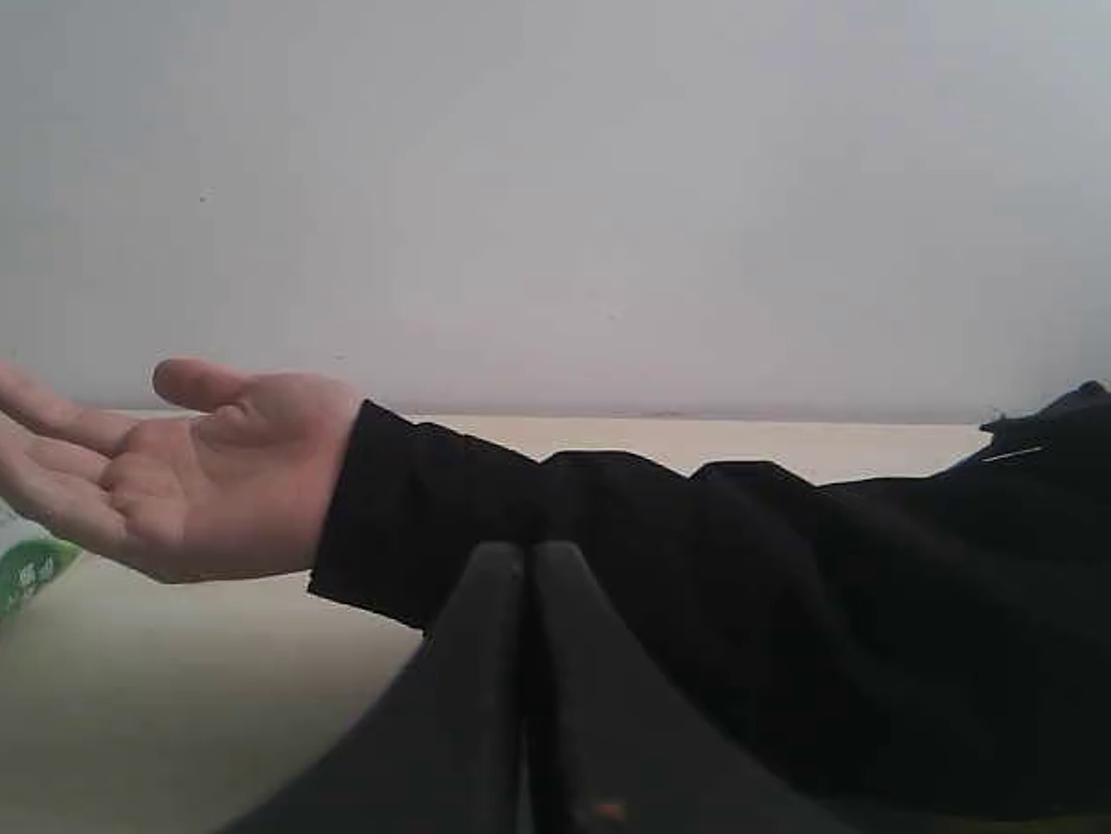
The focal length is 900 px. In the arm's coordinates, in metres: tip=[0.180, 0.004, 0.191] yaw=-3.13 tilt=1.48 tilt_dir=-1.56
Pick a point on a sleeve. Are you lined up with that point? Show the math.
Sleeve: at (761, 597)
Spot straight below the gripper: below the picture
Offset right in the picture ≈ 0.082 m
Offset up in the picture ≈ 0.146 m
Picture right, in the arm's axes = (cos(yaw), sin(yaw)) = (cos(-3.13), sin(-3.13)) = (-1.000, -0.012)
Picture up, in the arm's axes = (-sin(yaw), cos(yaw)) = (0.012, -1.000)
Move = offset right · picture right + offset up · picture up = 0.082 · (-1.000, -0.012) + 0.146 · (0.012, -1.000) = (-0.080, -0.147) m
Target = tip + move = (0.180, 0.004) + (-0.080, -0.147) = (0.100, -0.143) m
Length of the move = √((-0.080)² + (-0.147)²) = 0.167 m
Lined up (within 0.02 m)? 0.167 ≥ 0.02, so no
